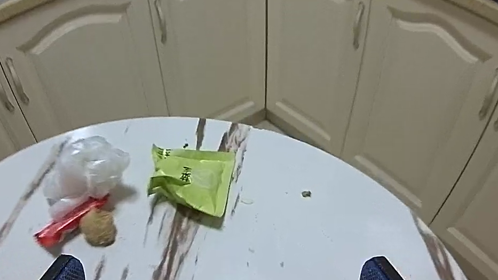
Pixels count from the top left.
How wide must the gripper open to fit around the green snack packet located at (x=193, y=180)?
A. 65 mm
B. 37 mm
A

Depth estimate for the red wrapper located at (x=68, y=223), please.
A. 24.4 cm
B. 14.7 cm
A

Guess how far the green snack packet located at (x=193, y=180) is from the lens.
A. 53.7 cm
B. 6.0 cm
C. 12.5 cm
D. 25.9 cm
D

